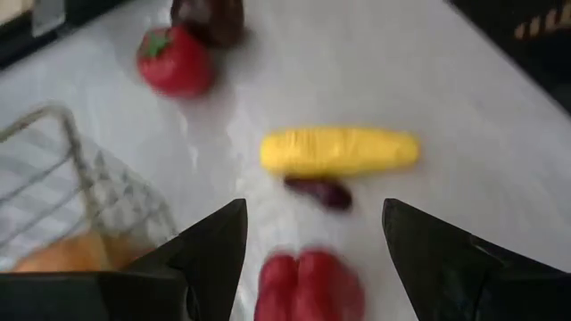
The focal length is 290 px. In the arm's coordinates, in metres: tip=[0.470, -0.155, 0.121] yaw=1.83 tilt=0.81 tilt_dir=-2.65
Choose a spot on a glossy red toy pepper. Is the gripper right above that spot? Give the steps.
Glossy red toy pepper: pixel (308, 287)
Spot straight below the gripper: (339, 254)
Gap right in the picture ≈ -0.011 m
Gap up in the picture ≈ -0.025 m
Picture right, in the arm's axes = (cos(yaw), sin(yaw)) = (cos(1.83), sin(1.83)) = (-0.256, 0.967)
Picture up, in the arm's axes = (-sin(yaw), cos(yaw)) = (-0.967, -0.256)
Move = gap right × picture right + gap up × picture up = -0.011 × (-0.256, 0.967) + (-0.025) × (-0.967, -0.256) = (0.027, -0.004) m
Target = tip + move = (0.470, -0.155) + (0.027, -0.004) = (0.497, -0.159) m
Distance to move = √(0.027² + (-0.004)²) = 0.027 m
Lined up (within 0.02 m)? 0.027 ≥ 0.02, so no
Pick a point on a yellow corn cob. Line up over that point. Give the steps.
Yellow corn cob: pixel (339, 151)
Spot straight below the gripper: (339, 254)
Gap right in the picture ≈ 0.008 m
Gap up in the picture ≈ 0.066 m
Picture right, in the arm's axes = (cos(yaw), sin(yaw)) = (cos(1.83), sin(1.83)) = (-0.256, 0.967)
Picture up, in the arm's axes = (-sin(yaw), cos(yaw)) = (-0.967, -0.256)
Move = gap right × picture right + gap up × picture up = 0.008 × (-0.256, 0.967) + 0.066 × (-0.967, -0.256) = (-0.066, -0.009) m
Target = tip + move = (0.470, -0.155) + (-0.066, -0.009) = (0.404, -0.164) m
Distance to move = √((-0.066)² + (-0.009)²) = 0.067 m
Lined up before moving (within 0.02 m)? 0.067 ≥ 0.02, so no
